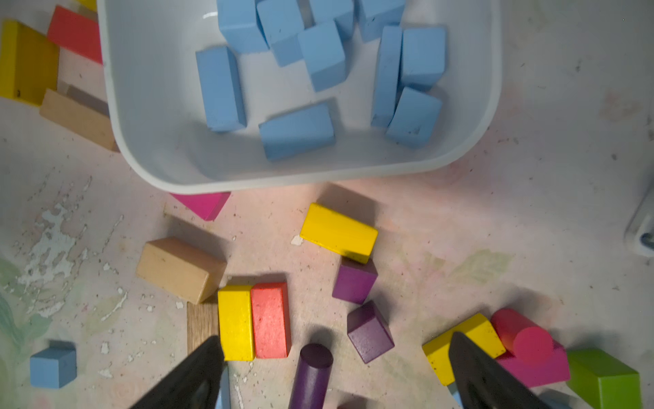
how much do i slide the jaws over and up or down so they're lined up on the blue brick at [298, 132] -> I'd say 1.1 inches left and 2.3 inches up.
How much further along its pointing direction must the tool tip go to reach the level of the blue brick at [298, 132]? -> Looks like 5.3 inches.
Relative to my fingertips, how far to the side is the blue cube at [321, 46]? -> 0.3 inches left.
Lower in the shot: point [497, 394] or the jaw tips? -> Point [497, 394] is lower in the shot.
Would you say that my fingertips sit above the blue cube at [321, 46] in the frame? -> No.
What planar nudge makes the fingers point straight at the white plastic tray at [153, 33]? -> I'd say 5.4 inches left and 4.9 inches up.
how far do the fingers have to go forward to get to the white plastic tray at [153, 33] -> The white plastic tray at [153, 33]: 5.9 inches.
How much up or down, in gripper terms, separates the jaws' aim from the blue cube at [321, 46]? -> Roughly 4.5 inches up.
